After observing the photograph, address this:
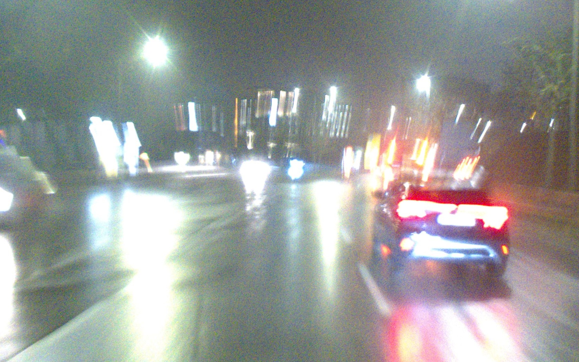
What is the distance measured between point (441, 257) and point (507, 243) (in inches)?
35.1

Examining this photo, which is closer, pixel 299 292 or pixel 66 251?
pixel 299 292

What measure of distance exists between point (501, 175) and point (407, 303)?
2073 mm

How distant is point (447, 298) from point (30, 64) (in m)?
19.9

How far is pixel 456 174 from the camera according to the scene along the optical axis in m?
7.56

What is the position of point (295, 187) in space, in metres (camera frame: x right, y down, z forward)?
(0.58, 0.64, 55.99)

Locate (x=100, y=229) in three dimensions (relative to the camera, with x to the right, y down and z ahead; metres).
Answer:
(-4.45, 1.10, 13.30)

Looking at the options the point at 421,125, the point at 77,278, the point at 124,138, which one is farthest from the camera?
the point at 421,125

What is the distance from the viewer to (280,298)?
703 cm

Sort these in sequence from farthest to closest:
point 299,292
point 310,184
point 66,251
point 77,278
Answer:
1. point 310,184
2. point 66,251
3. point 77,278
4. point 299,292

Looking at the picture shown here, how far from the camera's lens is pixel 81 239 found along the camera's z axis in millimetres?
11765

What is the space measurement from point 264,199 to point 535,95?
123 feet

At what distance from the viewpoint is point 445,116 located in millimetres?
43366

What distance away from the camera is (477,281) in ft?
24.8

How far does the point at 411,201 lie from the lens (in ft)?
25.3

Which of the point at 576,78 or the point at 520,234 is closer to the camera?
the point at 520,234

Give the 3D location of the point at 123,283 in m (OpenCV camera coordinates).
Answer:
(-2.11, 1.24, 7.15)

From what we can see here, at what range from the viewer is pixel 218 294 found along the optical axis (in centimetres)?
705

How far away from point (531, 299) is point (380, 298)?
1.98m

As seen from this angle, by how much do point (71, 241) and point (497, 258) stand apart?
26.5ft

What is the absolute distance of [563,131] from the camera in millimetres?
19833

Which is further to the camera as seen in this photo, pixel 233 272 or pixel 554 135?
pixel 554 135

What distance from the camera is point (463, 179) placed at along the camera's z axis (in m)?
7.62
